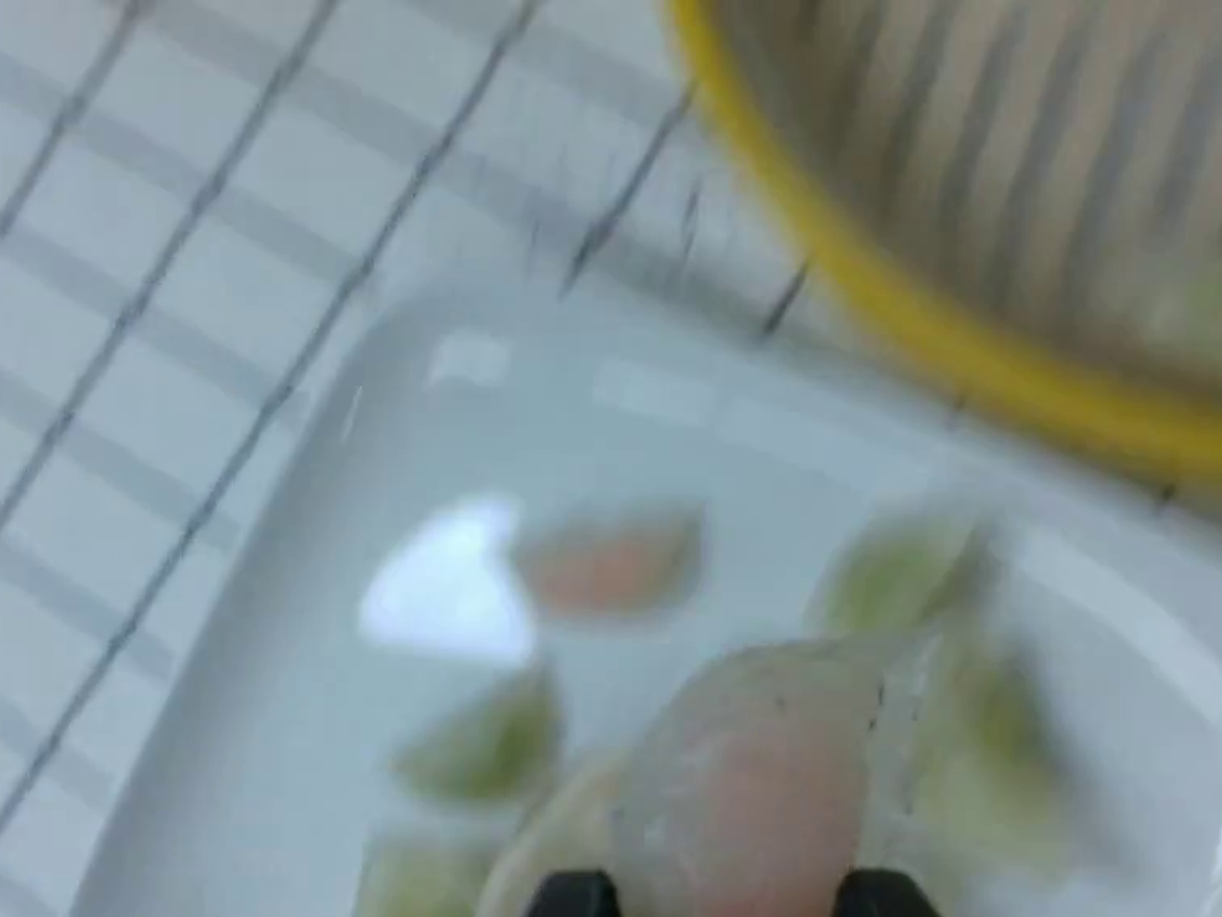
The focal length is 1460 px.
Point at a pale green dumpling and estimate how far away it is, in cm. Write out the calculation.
Pixel: (476, 758)
Edges: (421, 791), (557, 705)
Span in pixels = √((557 - 421)² + (791 - 705)²) = 161 px
Real span ≈ 3.9 cm
Depth = focal length × real span / span in pixels = 1460 × 3.9 / 161 = 35.4 cm
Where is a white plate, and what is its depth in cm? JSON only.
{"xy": [520, 412], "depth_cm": 34.1}
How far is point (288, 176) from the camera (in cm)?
37.4
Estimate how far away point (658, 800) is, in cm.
12.8
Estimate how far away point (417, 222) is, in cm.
36.2
